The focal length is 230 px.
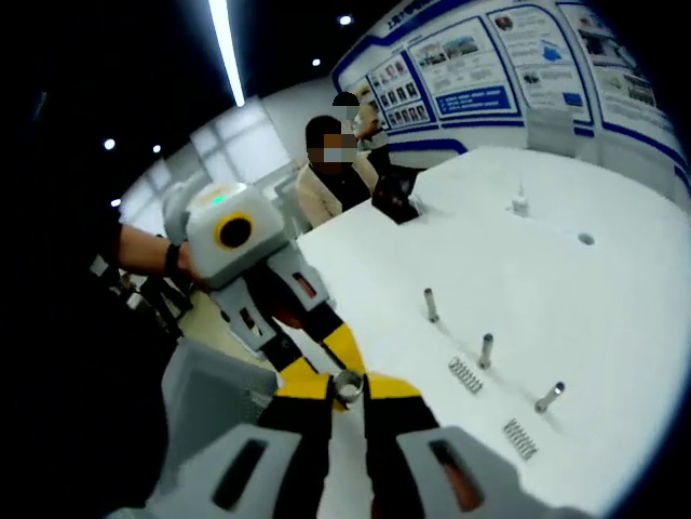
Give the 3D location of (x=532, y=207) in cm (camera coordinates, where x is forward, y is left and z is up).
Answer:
(38.9, -42.9, 14.2)

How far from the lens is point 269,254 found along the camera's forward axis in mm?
169

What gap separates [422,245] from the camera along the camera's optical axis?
453 millimetres

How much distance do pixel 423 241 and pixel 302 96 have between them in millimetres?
4747

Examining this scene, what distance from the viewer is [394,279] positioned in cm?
40.7

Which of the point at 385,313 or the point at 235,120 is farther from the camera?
the point at 235,120

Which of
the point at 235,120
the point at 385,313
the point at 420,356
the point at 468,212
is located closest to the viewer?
the point at 420,356

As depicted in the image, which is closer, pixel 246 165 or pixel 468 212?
pixel 468 212

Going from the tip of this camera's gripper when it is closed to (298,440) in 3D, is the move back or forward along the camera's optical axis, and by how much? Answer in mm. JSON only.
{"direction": "back", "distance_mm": 75}

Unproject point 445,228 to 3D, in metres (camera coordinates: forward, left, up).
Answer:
(0.466, -0.212, 0.087)

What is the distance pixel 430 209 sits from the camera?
568mm

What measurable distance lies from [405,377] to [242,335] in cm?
20.2

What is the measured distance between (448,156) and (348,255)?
2.77 meters

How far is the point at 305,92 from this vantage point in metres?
3.54

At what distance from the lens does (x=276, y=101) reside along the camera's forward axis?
345.8 cm

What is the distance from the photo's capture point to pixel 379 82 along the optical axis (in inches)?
101.07

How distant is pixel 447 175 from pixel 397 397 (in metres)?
0.82

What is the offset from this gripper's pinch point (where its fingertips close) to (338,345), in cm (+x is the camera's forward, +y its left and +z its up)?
(1.5, 1.1, 1.2)

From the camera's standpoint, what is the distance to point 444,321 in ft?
0.96

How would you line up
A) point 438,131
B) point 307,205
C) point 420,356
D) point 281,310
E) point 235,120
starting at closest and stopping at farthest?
point 281,310 < point 420,356 < point 307,205 < point 438,131 < point 235,120

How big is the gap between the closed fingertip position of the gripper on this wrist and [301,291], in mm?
68

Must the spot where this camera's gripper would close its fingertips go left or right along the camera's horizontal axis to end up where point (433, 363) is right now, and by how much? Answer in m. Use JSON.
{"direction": "right", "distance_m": 0.100}

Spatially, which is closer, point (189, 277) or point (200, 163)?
point (189, 277)

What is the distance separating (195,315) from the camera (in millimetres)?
2555

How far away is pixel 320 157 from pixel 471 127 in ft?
6.98

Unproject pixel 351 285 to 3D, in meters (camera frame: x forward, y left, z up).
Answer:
(0.444, -0.004, -0.035)

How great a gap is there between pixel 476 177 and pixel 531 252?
0.43 m
